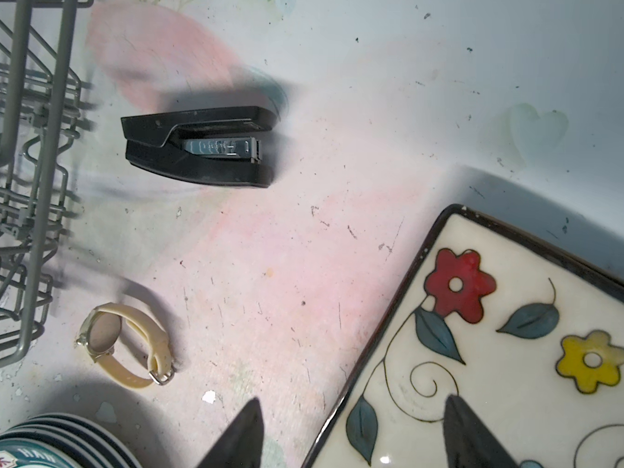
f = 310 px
Determine if the end effector, advanced 20 centimetres along its pointing direction, would still be short of the black stapler at column 198, row 146.
No
The black stapler at column 198, row 146 is to the right of the end effector, true?
No
